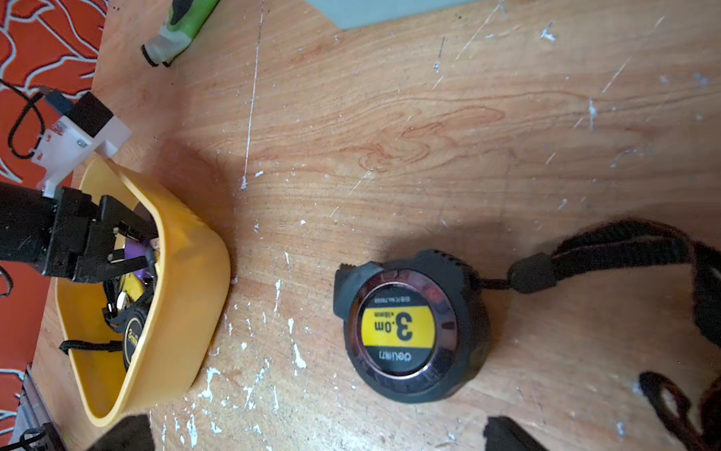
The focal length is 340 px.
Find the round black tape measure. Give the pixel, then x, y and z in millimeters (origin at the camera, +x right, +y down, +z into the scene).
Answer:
(412, 326), at (20, 38, 139)

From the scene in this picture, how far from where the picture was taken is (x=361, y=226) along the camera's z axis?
0.207 m

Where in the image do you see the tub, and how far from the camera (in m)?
[190, 284], 0.228 m

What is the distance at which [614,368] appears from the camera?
133 millimetres

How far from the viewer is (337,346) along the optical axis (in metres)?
0.199

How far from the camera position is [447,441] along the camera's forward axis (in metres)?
0.157

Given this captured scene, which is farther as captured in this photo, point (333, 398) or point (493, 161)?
point (333, 398)

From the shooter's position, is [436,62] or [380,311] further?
[436,62]

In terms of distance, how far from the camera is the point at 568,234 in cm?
15.0

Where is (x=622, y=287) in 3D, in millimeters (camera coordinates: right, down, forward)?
(96, 22, 137)

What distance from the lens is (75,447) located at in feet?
1.266

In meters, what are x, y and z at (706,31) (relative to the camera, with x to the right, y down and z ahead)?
(0.123, -0.064, 0.140)

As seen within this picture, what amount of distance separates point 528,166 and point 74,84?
85.1 centimetres

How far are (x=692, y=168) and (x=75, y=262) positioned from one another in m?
0.368

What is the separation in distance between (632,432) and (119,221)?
13.74 inches

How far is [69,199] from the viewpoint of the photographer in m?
0.247

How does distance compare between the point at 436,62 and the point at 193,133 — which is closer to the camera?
the point at 436,62

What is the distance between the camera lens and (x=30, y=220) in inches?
9.20

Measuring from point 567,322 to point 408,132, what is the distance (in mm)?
117
